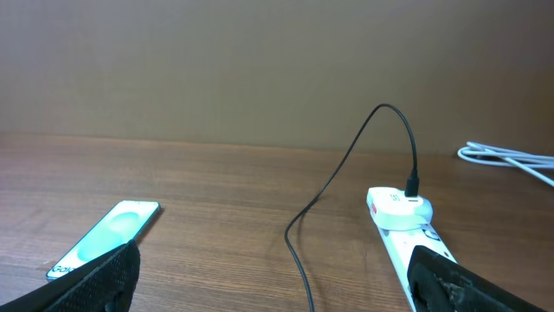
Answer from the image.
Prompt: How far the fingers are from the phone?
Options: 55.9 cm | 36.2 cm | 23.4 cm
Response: 36.2 cm

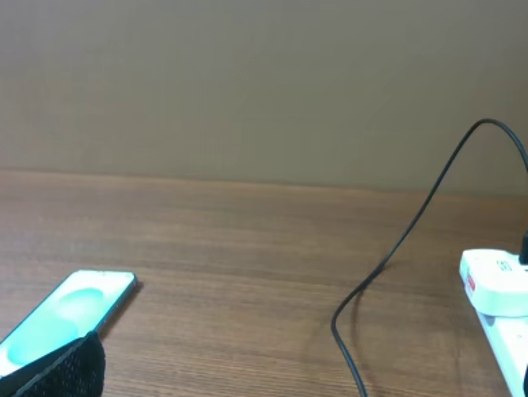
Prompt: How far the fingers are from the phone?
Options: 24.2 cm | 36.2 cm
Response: 36.2 cm

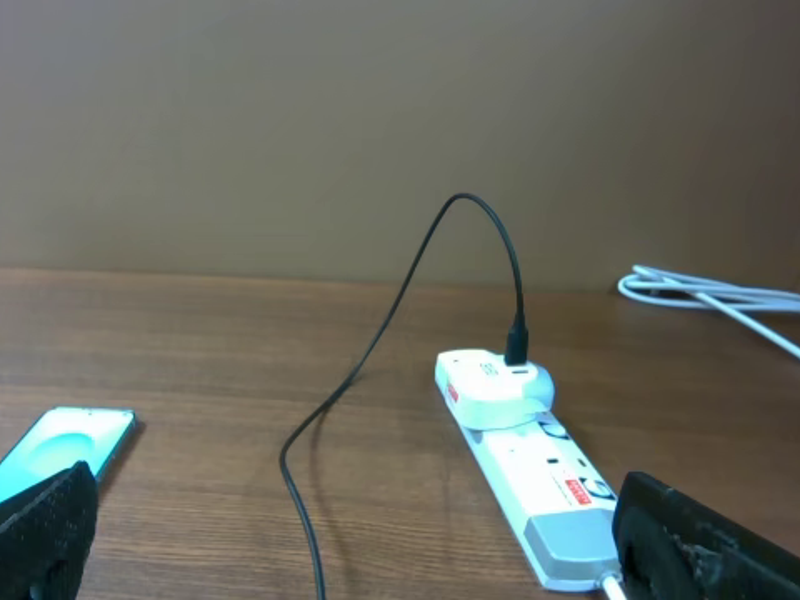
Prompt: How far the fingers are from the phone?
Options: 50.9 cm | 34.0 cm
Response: 34.0 cm

